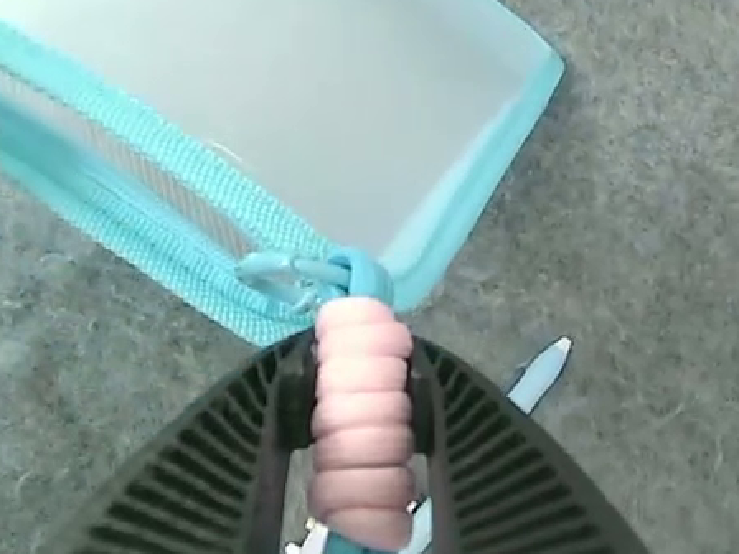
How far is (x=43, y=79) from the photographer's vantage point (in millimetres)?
151

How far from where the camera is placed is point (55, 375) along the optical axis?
0.971 ft

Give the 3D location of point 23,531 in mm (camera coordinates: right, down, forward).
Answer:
(-127, 94, 287)

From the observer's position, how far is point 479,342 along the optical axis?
30.4cm

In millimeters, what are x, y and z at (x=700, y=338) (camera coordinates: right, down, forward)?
(136, 25, 307)

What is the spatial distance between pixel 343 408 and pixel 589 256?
8.44 inches

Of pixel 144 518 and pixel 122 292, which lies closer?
pixel 144 518

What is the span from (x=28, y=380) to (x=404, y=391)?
0.714 ft

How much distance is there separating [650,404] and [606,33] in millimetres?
161

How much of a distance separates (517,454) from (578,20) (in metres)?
0.27

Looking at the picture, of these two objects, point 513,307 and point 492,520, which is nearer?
point 492,520

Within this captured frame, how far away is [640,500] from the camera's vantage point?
0.972 ft

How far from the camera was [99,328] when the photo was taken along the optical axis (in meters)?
0.30

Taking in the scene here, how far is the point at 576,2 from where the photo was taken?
0.33 meters

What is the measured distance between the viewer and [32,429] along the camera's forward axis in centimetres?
29.2

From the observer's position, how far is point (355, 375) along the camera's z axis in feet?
0.41

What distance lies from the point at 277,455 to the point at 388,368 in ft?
0.08

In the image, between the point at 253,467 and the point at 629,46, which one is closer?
the point at 253,467

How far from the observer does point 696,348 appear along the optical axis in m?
0.31

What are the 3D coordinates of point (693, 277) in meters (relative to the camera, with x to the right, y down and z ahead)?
(0.135, 0.000, 0.311)
